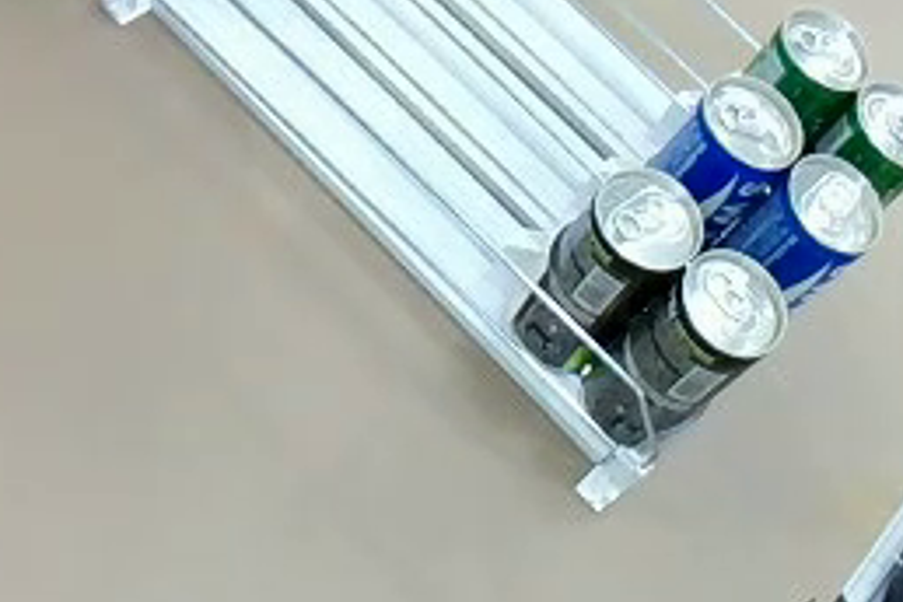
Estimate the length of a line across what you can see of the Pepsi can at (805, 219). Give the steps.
Real span ≈ 4.7 cm
Edges: (776, 192), (850, 262)
Span in the image = sqrt((850 - 776)^2 + (262 - 192)^2) = 102 px
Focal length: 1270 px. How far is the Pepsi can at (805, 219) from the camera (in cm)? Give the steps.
Depth = focal length * real span / span in the image = 1270 * 4.7 / 102 = 58.5 cm
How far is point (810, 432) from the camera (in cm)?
67.0
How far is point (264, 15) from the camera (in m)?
0.695
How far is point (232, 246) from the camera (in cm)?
63.4
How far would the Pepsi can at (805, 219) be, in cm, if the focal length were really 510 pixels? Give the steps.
Depth = focal length * real span / span in the image = 510 * 4.7 / 102 = 23.5 cm
